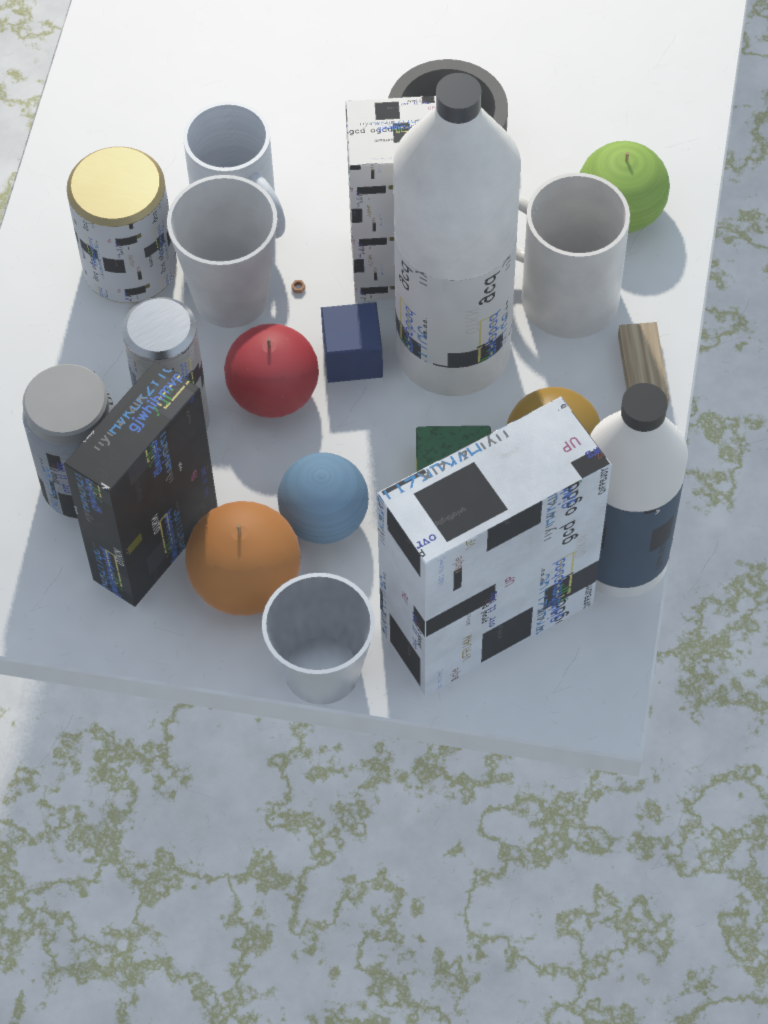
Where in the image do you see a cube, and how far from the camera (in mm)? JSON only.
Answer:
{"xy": [352, 342], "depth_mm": 1839}

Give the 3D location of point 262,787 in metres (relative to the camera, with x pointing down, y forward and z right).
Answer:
(0.274, 2.431, -0.121)

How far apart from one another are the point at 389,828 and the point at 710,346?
66.3cm

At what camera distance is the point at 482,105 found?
197.7cm

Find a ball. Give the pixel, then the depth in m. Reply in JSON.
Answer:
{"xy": [323, 497], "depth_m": 1.751}

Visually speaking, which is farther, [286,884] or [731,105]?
[286,884]

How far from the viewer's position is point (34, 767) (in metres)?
2.445

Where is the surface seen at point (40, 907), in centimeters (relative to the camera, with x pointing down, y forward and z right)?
(38.4, 237.3, -33.3)

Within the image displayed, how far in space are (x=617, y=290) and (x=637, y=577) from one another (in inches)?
9.58

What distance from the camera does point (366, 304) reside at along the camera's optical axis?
73.04 inches

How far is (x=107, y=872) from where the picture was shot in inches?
94.09

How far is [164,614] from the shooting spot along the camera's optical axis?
1.777 m

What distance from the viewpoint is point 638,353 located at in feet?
6.114

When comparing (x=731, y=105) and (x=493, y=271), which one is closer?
(x=493, y=271)

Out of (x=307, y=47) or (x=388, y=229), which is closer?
(x=388, y=229)

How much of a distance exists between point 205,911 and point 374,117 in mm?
912

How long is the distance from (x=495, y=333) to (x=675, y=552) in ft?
2.610

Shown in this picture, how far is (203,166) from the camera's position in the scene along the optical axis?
186.0cm

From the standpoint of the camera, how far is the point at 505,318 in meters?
1.809
